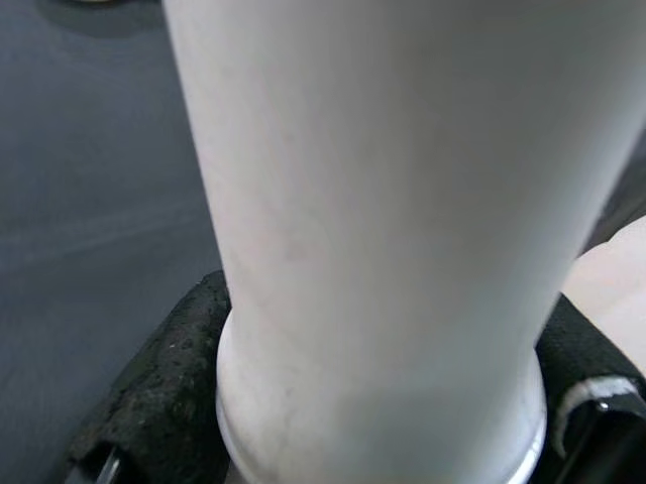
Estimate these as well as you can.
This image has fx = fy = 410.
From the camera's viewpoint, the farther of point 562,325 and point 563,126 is point 562,325.
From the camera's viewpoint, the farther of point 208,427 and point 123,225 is point 123,225.
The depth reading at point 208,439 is 6.2 centimeters.
